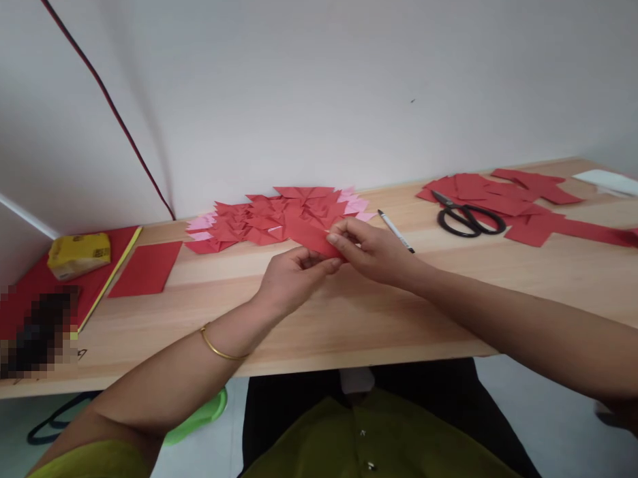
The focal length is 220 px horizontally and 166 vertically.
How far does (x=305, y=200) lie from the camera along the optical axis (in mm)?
438

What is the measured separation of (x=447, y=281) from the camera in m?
0.245

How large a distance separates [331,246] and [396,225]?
0.601 feet

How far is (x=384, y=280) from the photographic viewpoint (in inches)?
9.91

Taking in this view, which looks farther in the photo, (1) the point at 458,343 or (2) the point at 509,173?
(2) the point at 509,173

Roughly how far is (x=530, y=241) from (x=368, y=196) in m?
0.259

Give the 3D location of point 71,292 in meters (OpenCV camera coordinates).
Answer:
(-0.459, 0.133, 0.332)

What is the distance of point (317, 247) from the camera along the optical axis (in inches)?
10.96

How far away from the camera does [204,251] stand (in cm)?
39.1

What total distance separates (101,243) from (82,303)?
0.544 ft

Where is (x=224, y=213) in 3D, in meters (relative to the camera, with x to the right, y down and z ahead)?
(-0.200, -0.072, 0.432)

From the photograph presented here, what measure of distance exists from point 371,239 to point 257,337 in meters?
0.193

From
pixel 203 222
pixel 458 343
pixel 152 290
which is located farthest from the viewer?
pixel 203 222

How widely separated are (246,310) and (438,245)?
315 mm

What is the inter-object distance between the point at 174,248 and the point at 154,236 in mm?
80

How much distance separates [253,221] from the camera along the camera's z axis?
0.409 metres

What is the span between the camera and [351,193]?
1.581ft

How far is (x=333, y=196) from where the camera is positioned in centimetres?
44.9

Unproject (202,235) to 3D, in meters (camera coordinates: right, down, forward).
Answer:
(-0.236, -0.011, 0.407)

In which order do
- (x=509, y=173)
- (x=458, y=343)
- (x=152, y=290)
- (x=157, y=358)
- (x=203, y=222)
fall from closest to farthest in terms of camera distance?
(x=157, y=358), (x=458, y=343), (x=152, y=290), (x=203, y=222), (x=509, y=173)

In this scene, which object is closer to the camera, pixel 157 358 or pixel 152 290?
pixel 157 358

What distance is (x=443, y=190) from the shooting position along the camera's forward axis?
0.473m

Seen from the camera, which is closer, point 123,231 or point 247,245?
point 247,245
